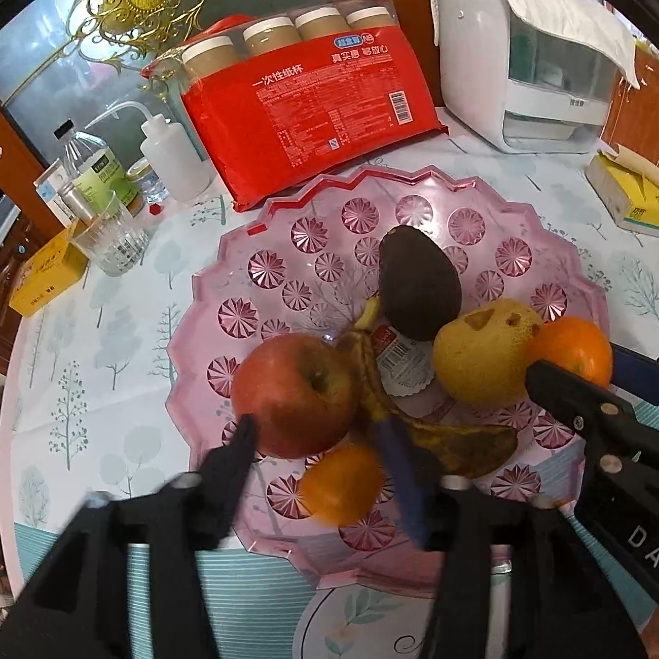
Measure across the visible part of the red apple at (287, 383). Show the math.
Actual size ≈ 6.1 cm
Endpoints: (261, 344), (330, 447)
Size in the image = √((330 - 261)² + (447 - 344)²) = 124 px
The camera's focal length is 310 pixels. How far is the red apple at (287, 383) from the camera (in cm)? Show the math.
Distance = focal length · actual size / size in the image = 310 · 6.1 / 124 = 15.2 cm
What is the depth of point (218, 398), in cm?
17.9
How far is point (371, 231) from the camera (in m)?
0.234
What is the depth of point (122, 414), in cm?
24.8
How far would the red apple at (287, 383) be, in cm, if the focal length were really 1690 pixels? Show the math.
Distance = focal length · actual size / size in the image = 1690 · 6.1 / 124 = 83.1 cm
